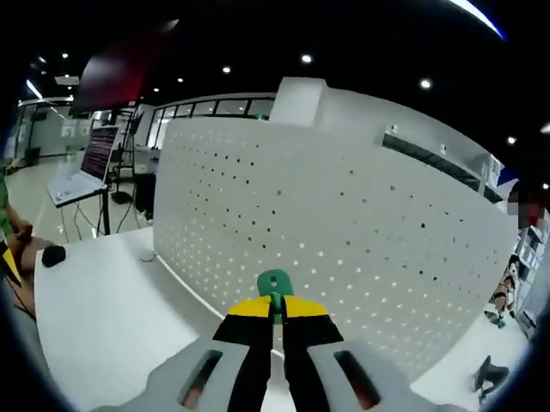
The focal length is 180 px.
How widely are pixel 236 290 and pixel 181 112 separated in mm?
6009

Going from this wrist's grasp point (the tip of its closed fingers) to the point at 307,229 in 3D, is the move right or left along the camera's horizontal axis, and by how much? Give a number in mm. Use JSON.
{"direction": "right", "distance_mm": 24}

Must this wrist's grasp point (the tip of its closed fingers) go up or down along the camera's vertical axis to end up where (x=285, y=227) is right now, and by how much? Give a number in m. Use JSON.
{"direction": "up", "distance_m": 0.035}

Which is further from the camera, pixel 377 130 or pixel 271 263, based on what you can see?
pixel 377 130

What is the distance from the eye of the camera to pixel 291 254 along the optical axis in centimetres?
23.2

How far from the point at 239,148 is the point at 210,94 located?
5017mm

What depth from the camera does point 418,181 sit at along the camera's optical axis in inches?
5.99

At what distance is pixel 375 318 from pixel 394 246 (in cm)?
10.4

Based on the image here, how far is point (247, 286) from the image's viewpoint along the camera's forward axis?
0.275 meters

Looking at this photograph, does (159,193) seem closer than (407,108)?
Yes

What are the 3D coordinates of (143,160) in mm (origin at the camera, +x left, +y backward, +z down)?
(3375, -3515, -1293)

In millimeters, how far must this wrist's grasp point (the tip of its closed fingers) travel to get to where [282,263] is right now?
113

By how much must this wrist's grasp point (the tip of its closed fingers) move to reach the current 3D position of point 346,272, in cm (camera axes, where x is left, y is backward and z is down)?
(-7.2, -7.3, 1.8)

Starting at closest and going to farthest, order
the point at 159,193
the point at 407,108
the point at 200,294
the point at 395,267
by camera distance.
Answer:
the point at 395,267 < the point at 200,294 < the point at 159,193 < the point at 407,108

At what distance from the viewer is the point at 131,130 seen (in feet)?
5.988

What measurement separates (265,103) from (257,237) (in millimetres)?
3814

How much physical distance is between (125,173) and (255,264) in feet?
14.914

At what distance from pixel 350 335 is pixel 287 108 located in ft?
9.261

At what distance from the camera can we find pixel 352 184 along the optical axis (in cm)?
18.8

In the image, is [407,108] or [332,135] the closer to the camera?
[332,135]

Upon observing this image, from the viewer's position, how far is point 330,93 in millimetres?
2356

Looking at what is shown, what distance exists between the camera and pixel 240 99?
11.652 feet

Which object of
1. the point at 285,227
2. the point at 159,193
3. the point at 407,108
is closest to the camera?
the point at 285,227

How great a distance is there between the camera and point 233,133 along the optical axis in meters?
0.254

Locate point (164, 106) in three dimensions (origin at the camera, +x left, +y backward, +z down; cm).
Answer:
(394.5, -459.4, -366.8)

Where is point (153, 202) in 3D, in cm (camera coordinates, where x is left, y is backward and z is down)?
(178.4, -215.1, -14.5)

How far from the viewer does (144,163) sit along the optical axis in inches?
138.93
